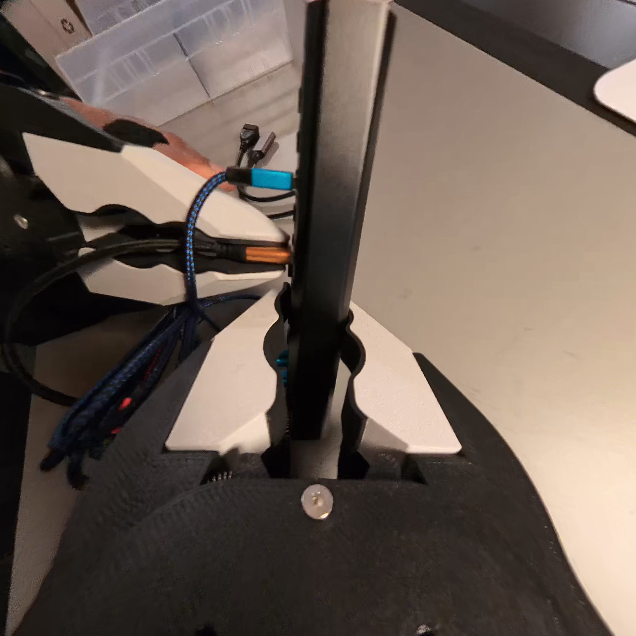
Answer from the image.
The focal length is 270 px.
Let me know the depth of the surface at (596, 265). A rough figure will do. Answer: It's 18 cm away.
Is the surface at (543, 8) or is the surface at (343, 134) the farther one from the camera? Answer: Farther: the surface at (543, 8)
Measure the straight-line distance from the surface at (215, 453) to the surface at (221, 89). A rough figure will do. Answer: It's about 50 cm.
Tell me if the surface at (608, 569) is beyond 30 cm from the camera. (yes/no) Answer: no
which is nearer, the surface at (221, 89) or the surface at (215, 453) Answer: The surface at (215, 453), by the look of it.
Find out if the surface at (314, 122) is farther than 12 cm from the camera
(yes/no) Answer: no
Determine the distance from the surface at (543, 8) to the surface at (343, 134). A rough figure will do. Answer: It comes to 43 cm.
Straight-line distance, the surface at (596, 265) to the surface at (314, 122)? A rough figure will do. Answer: roughly 22 cm
